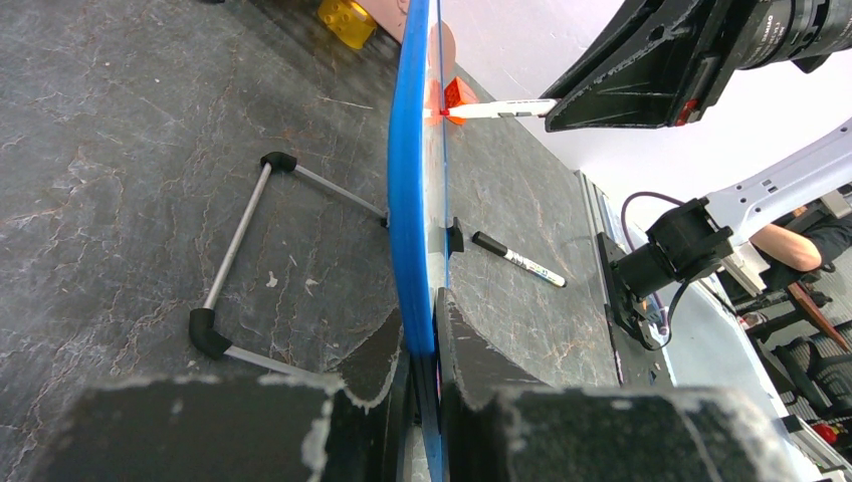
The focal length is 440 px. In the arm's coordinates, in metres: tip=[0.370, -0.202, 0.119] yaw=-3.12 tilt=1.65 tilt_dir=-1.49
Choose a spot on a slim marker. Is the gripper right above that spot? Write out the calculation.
Slim marker: at (483, 240)
Spot straight below the gripper: (295, 412)
Error right in the image: about 0.148 m
Error up in the image: about 0.213 m
Image right, in the arm's axes = (cos(yaw), sin(yaw)) = (cos(-3.12), sin(-3.12)) = (-1.000, -0.022)
Image up, in the arm's axes = (-sin(yaw), cos(yaw)) = (0.022, -1.000)
Move = error right * image right + error up * image up = 0.148 * (-1.000, -0.022) + 0.213 * (0.022, -1.000) = (-0.143, -0.216) m
Goal = tip + move = (0.370, -0.202) + (-0.143, -0.216) = (0.227, -0.418) m
Distance to move = sqrt((-0.143)^2 + (-0.216)^2) = 0.259 m
Lined up (within 0.02 m)? 0.259 >= 0.02, so no
